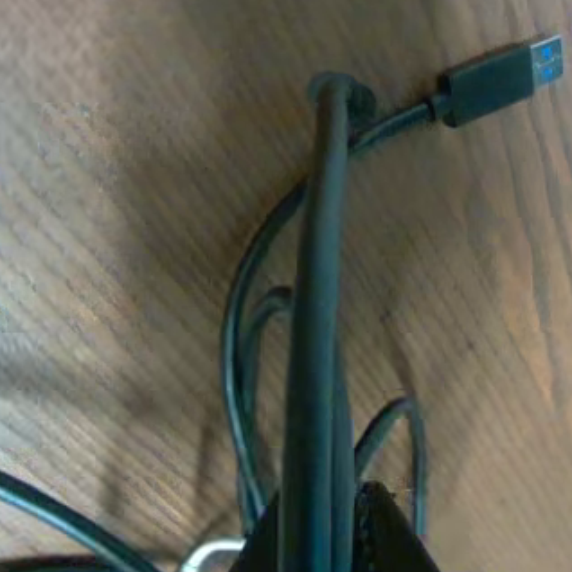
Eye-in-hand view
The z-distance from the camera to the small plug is 16.6 centimeters.
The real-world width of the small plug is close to 1.5 centimeters.
